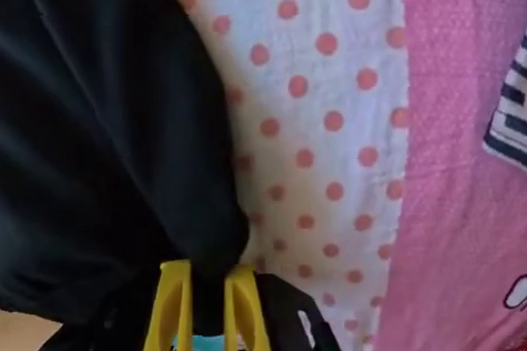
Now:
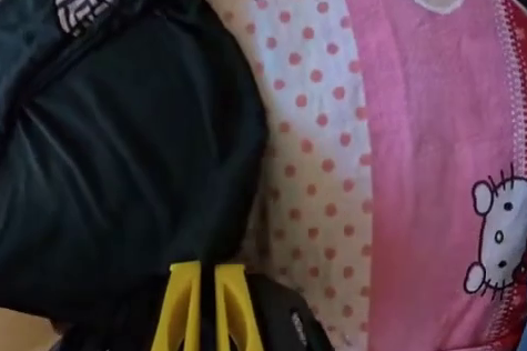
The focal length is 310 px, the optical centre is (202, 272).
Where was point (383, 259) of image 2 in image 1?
[409, 264]
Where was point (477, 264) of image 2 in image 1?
[526, 277]
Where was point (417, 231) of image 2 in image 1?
[463, 231]
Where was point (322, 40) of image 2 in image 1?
out of view
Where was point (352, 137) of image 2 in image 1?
[382, 78]
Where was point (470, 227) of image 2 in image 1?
[525, 231]
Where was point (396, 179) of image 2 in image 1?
[446, 154]
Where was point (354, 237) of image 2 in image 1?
[371, 233]
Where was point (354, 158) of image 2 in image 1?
[383, 113]
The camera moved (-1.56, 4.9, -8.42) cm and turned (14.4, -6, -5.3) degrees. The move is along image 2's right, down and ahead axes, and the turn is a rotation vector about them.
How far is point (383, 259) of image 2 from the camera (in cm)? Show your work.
Same point in image 1: (409, 264)
Lens distortion: too large to triangulate
Depth by eye ~ 20.6 cm
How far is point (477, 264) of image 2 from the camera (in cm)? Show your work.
Same point in image 1: (526, 277)
Lens distortion: too large to triangulate
Depth by eye ~ 17.0 cm
